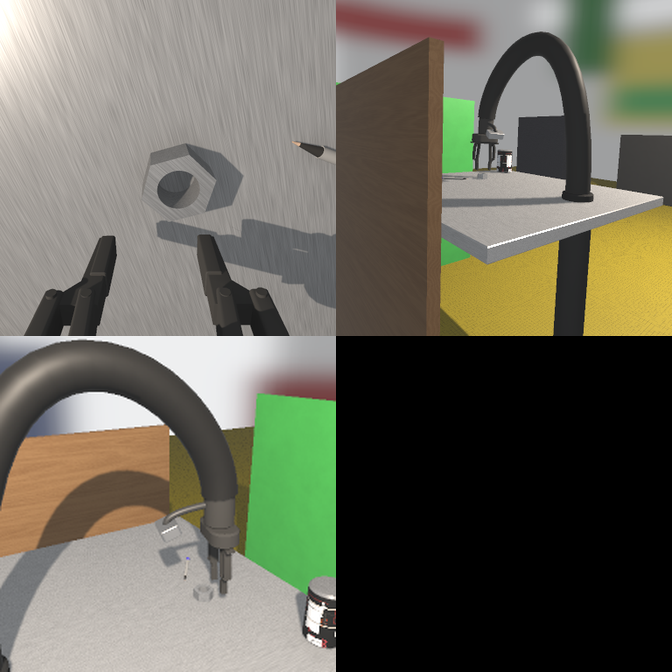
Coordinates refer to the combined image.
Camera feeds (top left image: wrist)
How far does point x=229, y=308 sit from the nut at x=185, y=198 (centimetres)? The distance is about 7.6 centimetres.
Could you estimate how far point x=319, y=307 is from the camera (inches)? Close to 9.4 inches.
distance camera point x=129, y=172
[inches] That's 7.2 inches.
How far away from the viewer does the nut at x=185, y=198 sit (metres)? Estimated at 0.180 metres.
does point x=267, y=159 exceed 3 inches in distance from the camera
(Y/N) Y
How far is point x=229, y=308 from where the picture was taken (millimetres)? The camera is 114 millimetres from point x=229, y=308.
